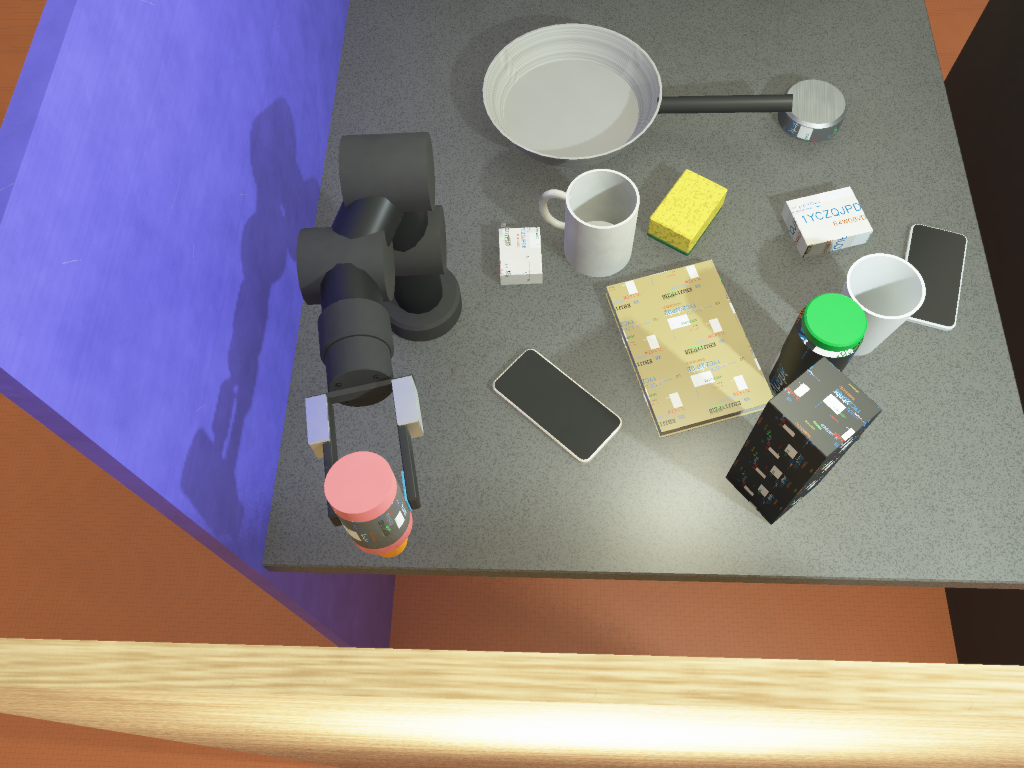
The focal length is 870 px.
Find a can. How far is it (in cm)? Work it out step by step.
Pixel: (814, 111)
Opposite edges: (793, 104), (842, 121)
Apparent span = √((842 − 793)² + (121 − 104)²) = 52 px
True span ≈ 6.7 cm
Depth = focal length × true span / apparent span = 870 × 6.7 / 52 = 112.1 cm
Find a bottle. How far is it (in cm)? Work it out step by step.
Pixel: (369, 503)
Opposite edges: (340, 520), (400, 490)
Apparent span = √((400 − 340)² + (520 − 490)²) = 67 px
True span ≈ 4.9 cm
Depth = focal length × true span / apparent span = 870 × 4.9 / 67 = 63.6 cm
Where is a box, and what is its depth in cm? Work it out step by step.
Pixel: (520, 256)
Opposite edges: (499, 256), (540, 255)
Apparent span = √((540 − 499)² + (256 − 255)²) = 41 px
True span ≈ 5.1 cm
Depth = focal length × true span / apparent span = 870 × 5.1 / 41 = 108.2 cm
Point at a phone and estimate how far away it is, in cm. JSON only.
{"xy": [937, 273], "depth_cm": 107.1}
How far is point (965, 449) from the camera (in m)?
0.981
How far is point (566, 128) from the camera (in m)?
1.193
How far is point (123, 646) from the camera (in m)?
0.386
